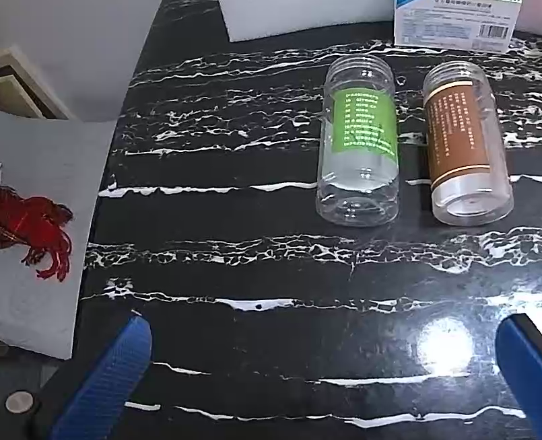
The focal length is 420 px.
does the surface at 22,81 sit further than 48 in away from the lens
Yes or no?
No
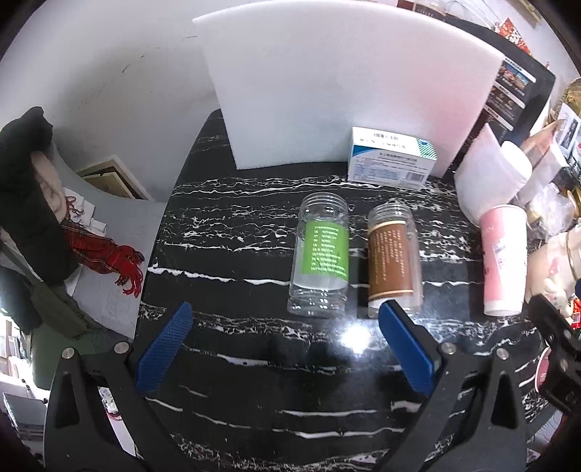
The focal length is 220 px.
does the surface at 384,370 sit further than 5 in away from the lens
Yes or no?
Yes
